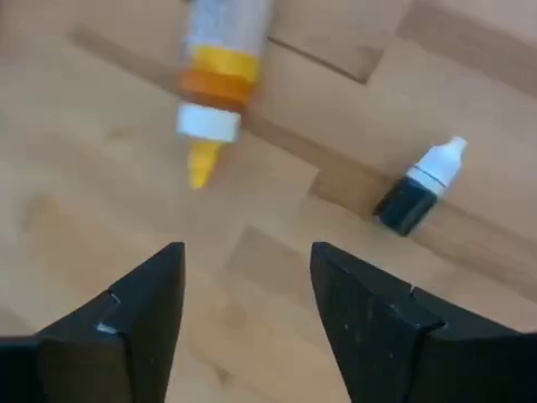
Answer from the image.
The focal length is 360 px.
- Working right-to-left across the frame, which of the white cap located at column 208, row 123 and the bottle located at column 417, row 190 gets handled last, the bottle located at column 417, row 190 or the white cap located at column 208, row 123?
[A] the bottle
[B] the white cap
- [B] the white cap
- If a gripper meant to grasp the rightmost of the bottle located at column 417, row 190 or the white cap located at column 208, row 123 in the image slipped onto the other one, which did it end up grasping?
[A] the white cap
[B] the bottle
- [A] the white cap
